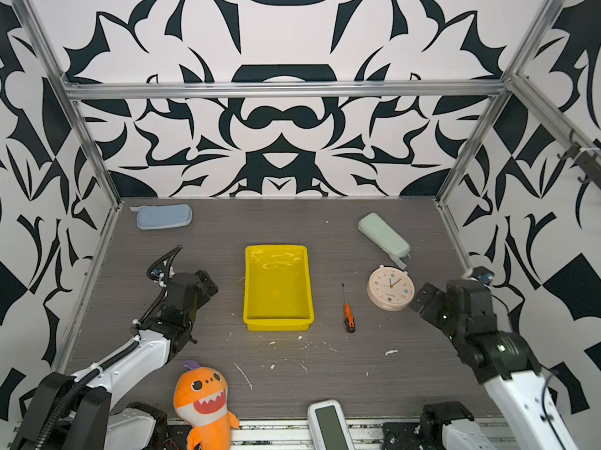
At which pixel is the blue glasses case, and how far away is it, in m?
(163, 216), 1.146 m
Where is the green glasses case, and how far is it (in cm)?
(375, 227), 112.7 cm
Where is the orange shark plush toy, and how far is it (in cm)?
(201, 396), 74.1 cm
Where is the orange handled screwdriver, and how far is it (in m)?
(349, 323), 0.914 m
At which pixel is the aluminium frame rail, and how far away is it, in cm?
(70, 90), 93.9 cm
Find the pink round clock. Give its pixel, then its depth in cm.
(389, 288), 98.0 cm
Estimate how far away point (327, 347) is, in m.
0.897
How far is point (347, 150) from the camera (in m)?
1.135
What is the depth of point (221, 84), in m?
0.969
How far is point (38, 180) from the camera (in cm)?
87.0
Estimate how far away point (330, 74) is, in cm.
94.7
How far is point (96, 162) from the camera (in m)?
1.122
